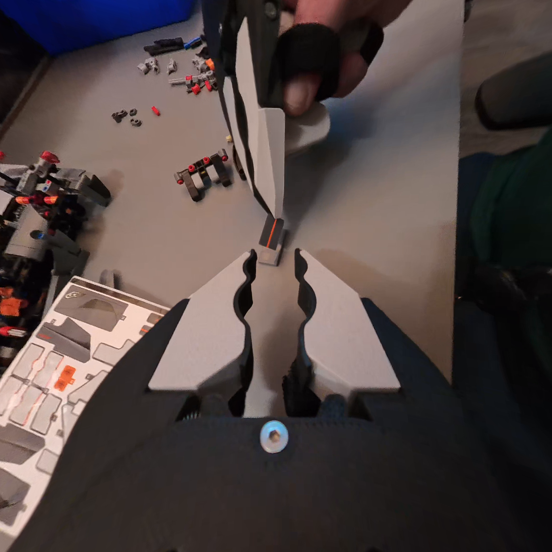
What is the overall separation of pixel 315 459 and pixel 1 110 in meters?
0.603

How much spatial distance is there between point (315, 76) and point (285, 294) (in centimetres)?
13.7

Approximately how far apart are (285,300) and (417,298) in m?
0.089

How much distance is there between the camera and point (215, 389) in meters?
0.066

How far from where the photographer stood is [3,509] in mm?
146

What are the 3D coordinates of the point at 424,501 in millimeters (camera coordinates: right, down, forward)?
(26, 40, 41)

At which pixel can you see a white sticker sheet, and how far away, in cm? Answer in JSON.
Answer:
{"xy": [44, 373], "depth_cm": 16.9}

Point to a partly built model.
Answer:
(38, 209)

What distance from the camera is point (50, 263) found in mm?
221

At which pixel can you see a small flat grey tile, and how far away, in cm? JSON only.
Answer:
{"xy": [270, 257], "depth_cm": 18.6}

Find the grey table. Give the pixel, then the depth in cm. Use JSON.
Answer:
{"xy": [358, 239], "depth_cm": 17.7}

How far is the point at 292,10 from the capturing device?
13.6 cm

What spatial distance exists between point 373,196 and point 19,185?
34.4 centimetres

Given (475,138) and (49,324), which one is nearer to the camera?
(49,324)

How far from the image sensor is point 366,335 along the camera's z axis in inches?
3.05

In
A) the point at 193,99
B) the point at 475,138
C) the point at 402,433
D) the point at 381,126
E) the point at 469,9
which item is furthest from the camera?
the point at 469,9

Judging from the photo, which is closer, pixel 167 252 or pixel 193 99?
pixel 167 252

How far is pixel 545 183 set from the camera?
0.490 feet

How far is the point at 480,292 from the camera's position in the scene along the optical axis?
0.164 metres

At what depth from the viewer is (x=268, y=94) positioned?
12.4 centimetres

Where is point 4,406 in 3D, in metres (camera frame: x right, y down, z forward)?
(-0.192, 0.092, 0.163)
